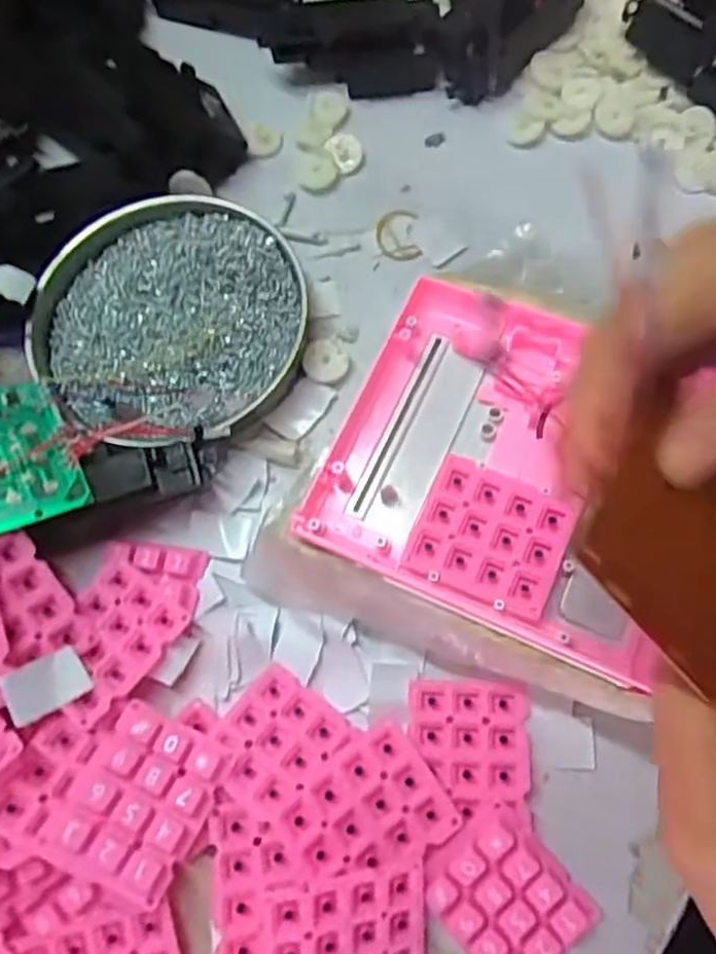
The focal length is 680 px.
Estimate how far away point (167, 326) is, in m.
0.327
